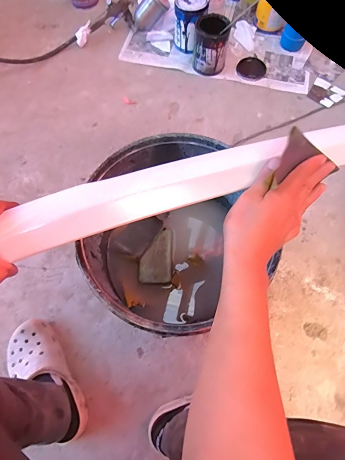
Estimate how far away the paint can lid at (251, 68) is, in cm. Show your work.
Endpoints: (235, 68), (266, 68)
True size: about 10.0 cm
Apparent size = 266 - 235 = 31 px
Focal length: about 300 px
Depth = focal length * true size / apparent size = 300 * 10.0 / 31 = 96.8 cm
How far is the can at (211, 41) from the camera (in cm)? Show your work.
Endpoints: (214, 13), (208, 76)
True size: about 19.4 cm
Apparent size = sqrt((214 - 208)^2 + (76 - 13)^2) = 63 px
Depth = focal length * true size / apparent size = 300 * 19.4 / 63 = 92.4 cm
